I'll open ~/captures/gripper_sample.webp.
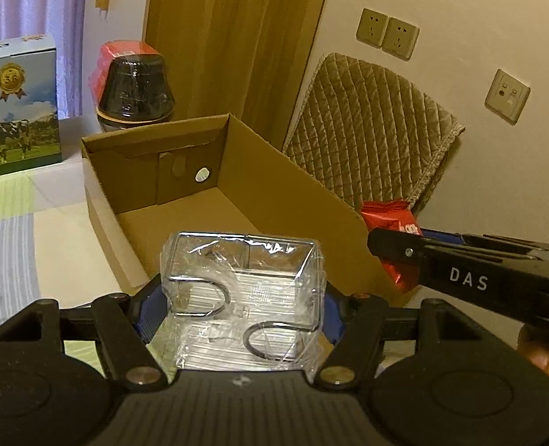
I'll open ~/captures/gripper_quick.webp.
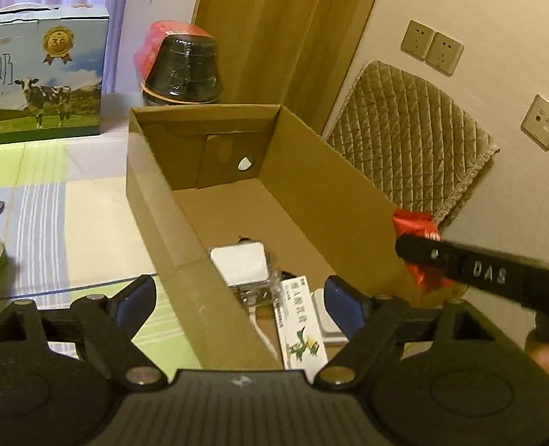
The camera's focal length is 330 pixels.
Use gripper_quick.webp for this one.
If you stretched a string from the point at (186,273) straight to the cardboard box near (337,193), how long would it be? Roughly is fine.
22 cm.
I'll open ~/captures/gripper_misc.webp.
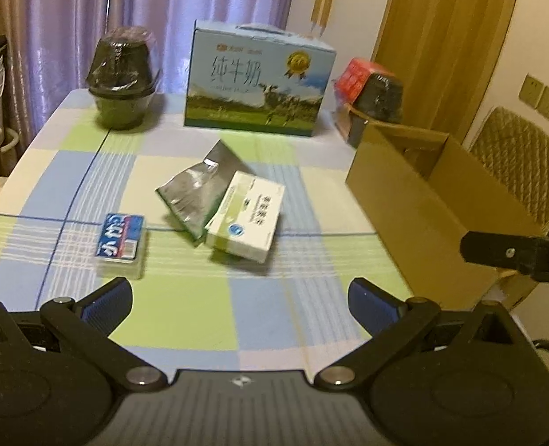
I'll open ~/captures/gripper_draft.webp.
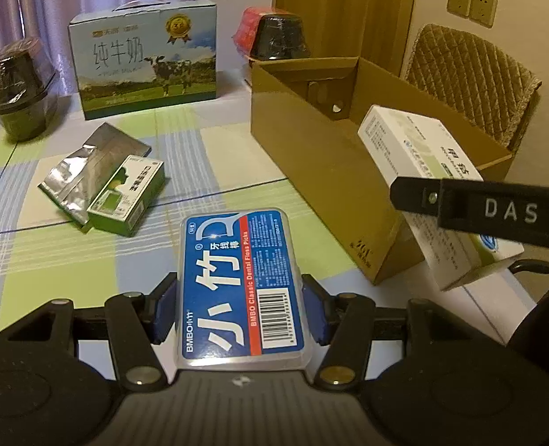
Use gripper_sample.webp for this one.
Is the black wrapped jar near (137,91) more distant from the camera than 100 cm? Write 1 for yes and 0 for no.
0
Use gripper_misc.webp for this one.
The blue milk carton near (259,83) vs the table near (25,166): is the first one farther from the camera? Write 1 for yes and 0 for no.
1
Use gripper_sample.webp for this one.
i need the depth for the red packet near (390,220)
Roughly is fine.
22 cm.
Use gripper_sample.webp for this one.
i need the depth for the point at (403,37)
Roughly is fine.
66 cm.
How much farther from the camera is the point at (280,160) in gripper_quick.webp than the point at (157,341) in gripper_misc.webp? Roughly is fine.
16 cm.
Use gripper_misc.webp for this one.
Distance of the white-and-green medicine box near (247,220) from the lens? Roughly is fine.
39 cm.
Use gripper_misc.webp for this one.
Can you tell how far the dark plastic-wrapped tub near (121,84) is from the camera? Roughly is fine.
48 cm.
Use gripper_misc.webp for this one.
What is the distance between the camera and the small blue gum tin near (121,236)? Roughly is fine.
35 cm.
